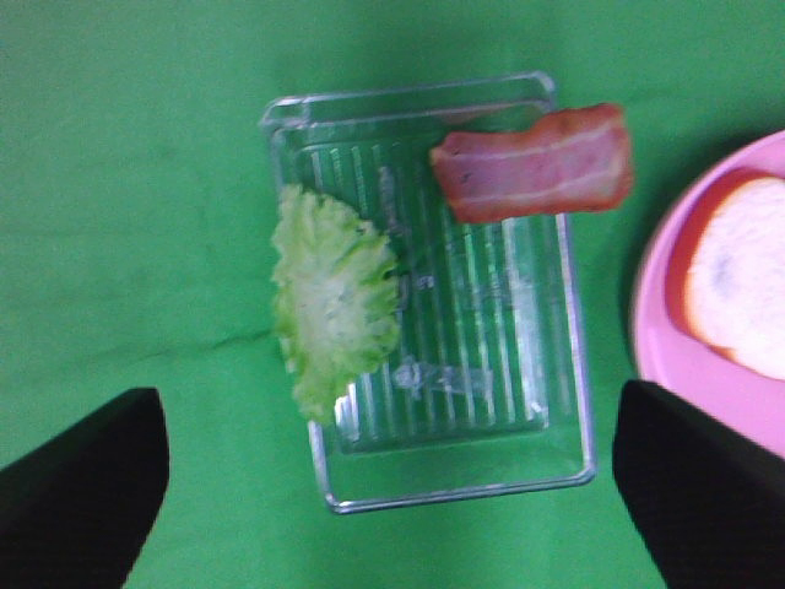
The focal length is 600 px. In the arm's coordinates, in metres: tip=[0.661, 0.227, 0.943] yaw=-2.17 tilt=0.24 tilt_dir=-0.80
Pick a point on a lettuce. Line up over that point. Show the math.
Lettuce: at (336, 297)
Spot straight below the gripper: (364, 278)
Gap right in the picture: about -0.015 m
Gap up in the picture: about -0.009 m
Picture right, in the arm's axes = (cos(yaw), sin(yaw)) = (cos(-2.17), sin(-2.17)) = (-0.564, -0.826)
Picture up, in the arm's axes = (-sin(yaw), cos(yaw)) = (0.826, -0.564)
Move = gap right * picture right + gap up * picture up = -0.015 * (-0.564, -0.826) + (-0.009) * (0.826, -0.564) = (0.001, 0.017) m
Target = tip + move = (0.661, 0.227) + (0.001, 0.017) = (0.662, 0.244) m
Distance to move = sqrt(0.001^2 + 0.017^2) = 0.017 m
Lined up before moving (within 0.02 m)? 0.017 < 0.02, so yes
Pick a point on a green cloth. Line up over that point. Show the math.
Green cloth: at (137, 199)
Spot straight below the gripper: (364, 278)
Gap right in the picture: about -0.119 m
Gap up in the picture: about 0.040 m
Picture right, in the arm's axes = (cos(yaw), sin(yaw)) = (cos(-2.17), sin(-2.17)) = (-0.564, -0.826)
Picture up, in the arm's axes = (-sin(yaw), cos(yaw)) = (0.826, -0.564)
Move = gap right * picture right + gap up * picture up = -0.119 * (-0.564, -0.826) + 0.040 * (0.826, -0.564) = (0.100, 0.076) m
Target = tip + move = (0.661, 0.227) + (0.100, 0.076) = (0.761, 0.303) m
Distance to move = sqrt(0.100^2 + 0.076^2) = 0.126 m
Lined up before moving (within 0.02 m)? 0.126 >= 0.02, so no
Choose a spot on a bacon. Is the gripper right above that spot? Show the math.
Bacon: at (568, 165)
Spot straight below the gripper: (364, 278)
Gap right in the picture: about 0.084 m
Gap up in the picture: about 0.059 m
Picture right, in the arm's axes = (cos(yaw), sin(yaw)) = (cos(-2.17), sin(-2.17)) = (-0.564, -0.826)
Picture up, in the arm's axes = (-sin(yaw), cos(yaw)) = (0.826, -0.564)
Move = gap right * picture right + gap up * picture up = 0.084 * (-0.564, -0.826) + 0.059 * (0.826, -0.564) = (0.001, -0.103) m
Target = tip + move = (0.661, 0.227) + (0.001, -0.103) = (0.662, 0.124) m
Distance to move = sqrt(0.001^2 + (-0.103)^2) = 0.103 m
Lined up (within 0.02 m)? 0.103 >= 0.02, so no
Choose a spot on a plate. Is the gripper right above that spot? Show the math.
Plate: at (745, 399)
Spot straight below the gripper: (364, 278)
Gap right in the picture: about 0.211 m
Gap up in the picture: about -0.064 m
Picture right, in the arm's axes = (cos(yaw), sin(yaw)) = (cos(-2.17), sin(-2.17)) = (-0.564, -0.826)
Picture up, in the arm's axes = (-sin(yaw), cos(yaw)) = (0.826, -0.564)
Move = gap right * picture right + gap up * picture up = 0.211 * (-0.564, -0.826) + (-0.064) * (0.826, -0.564) = (-0.172, -0.138) m
Target = tip + move = (0.661, 0.227) + (-0.172, -0.138) = (0.489, 0.089) m
Distance to move = sqrt((-0.172)^2 + (-0.138)^2) = 0.221 m
Lined up (within 0.02 m)? 0.221 >= 0.02, so no
